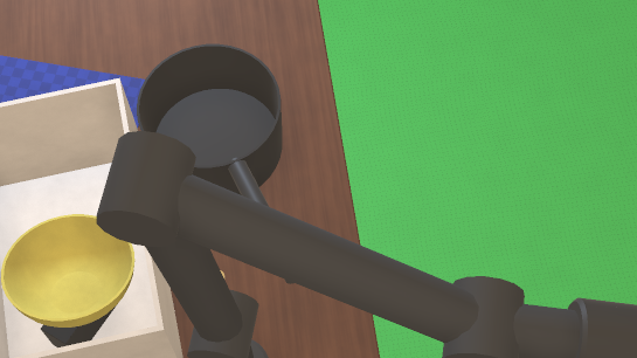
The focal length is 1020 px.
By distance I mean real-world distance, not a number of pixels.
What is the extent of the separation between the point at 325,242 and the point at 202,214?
95 millimetres

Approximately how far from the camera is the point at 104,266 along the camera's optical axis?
1.132m

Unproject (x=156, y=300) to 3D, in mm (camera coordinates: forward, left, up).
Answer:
(1003, 161, -120)

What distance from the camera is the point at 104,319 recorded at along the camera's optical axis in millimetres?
1165

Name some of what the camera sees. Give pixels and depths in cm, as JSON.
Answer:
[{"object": "pot", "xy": [217, 114], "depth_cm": 129.6}, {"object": "bowl", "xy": [67, 272], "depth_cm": 113.2}]

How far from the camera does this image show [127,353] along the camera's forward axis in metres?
1.025

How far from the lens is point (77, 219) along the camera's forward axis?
1126 mm

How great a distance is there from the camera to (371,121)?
2265 millimetres

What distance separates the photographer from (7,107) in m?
1.113

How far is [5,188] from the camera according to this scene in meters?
1.252

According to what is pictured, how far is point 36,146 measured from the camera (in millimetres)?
1195

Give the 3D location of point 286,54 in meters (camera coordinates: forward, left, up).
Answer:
(1.341, 0.042, 0.163)
